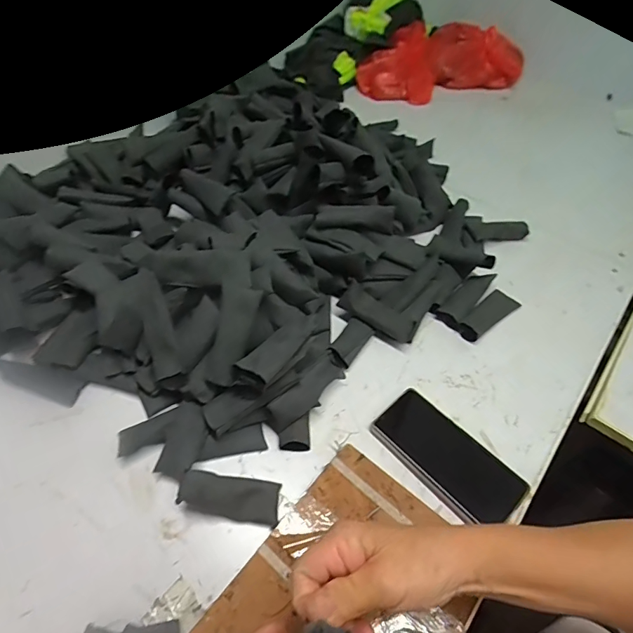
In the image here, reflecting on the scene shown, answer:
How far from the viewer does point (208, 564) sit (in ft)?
1.305

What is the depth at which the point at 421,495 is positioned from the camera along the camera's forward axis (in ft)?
1.470

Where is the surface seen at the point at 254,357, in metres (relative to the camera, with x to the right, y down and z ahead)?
(-0.062, 0.041, 0.422)

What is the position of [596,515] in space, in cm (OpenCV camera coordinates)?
(51.3, 36.4, 77.3)

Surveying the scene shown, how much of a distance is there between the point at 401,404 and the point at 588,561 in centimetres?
24.1

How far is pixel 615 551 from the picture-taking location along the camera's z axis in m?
0.266

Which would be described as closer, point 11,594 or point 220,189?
point 11,594

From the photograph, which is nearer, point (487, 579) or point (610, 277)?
point (487, 579)

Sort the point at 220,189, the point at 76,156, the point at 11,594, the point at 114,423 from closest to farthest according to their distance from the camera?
1. the point at 11,594
2. the point at 114,423
3. the point at 220,189
4. the point at 76,156

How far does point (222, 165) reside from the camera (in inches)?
25.12

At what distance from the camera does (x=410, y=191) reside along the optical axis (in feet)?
2.249

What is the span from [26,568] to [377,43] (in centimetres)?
116.8

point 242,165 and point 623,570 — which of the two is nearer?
point 623,570

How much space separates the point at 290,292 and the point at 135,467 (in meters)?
0.253

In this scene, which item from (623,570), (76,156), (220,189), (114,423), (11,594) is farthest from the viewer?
(76,156)

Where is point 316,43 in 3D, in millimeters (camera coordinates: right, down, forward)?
(-1, -657, 1018)

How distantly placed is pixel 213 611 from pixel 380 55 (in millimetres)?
1123

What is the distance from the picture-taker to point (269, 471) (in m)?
0.451

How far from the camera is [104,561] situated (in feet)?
1.310

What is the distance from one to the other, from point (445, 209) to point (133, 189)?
1.734 feet

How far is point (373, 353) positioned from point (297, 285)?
0.137 metres

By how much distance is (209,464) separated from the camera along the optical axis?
0.450m

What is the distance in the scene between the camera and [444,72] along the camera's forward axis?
0.970 meters
